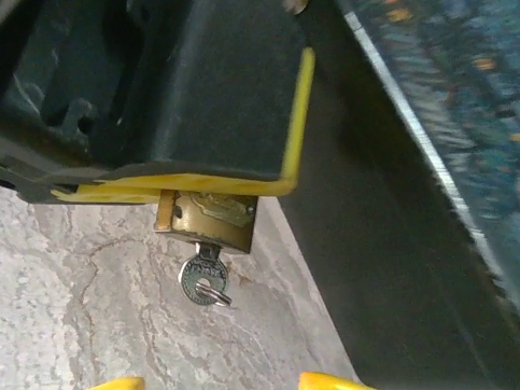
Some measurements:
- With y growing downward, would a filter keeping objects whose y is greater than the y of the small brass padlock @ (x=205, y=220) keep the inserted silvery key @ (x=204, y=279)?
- Yes
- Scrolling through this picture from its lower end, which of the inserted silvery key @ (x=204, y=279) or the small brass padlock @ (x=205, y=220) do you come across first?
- The inserted silvery key
